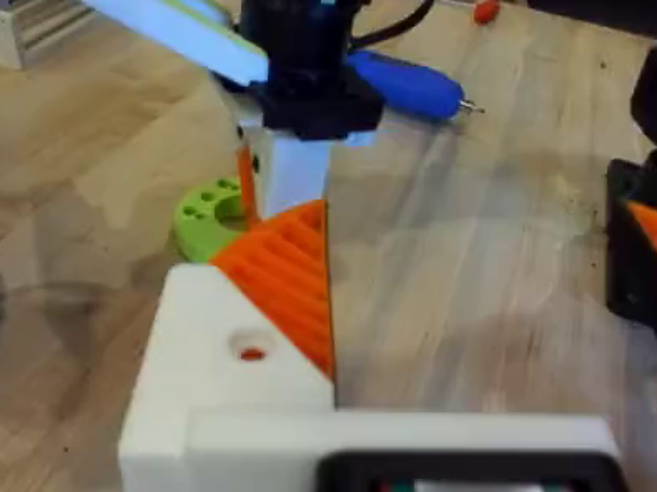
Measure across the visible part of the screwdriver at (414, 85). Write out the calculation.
True size ≈ 4.4 cm
Endpoints: (406, 111), (422, 65)
Size in pixels = √((422 - 406)² + (111 - 65)²) = 49 px
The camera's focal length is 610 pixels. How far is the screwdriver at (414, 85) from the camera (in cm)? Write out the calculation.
Distance from the camera = focal length · true size / size in pixels = 610 · 4.4 / 49 = 54.8 cm
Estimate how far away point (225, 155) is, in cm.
49.3
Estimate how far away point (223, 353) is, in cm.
13.0
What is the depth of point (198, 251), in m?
0.384
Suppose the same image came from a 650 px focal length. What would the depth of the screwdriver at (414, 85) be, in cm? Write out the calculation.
Distance from the camera = focal length · true size / size in pixels = 650 · 4.4 / 49 = 58.4 cm
